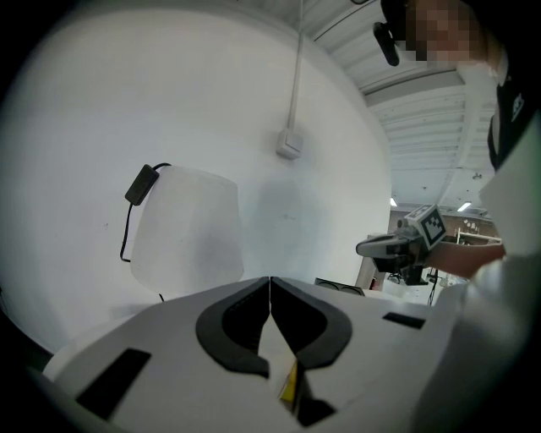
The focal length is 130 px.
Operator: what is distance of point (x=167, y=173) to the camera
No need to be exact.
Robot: 147 mm
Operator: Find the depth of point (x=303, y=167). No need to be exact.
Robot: 515 mm
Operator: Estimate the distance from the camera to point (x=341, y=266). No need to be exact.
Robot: 769 mm
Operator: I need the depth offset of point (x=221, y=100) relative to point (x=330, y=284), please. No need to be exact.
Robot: -133 mm
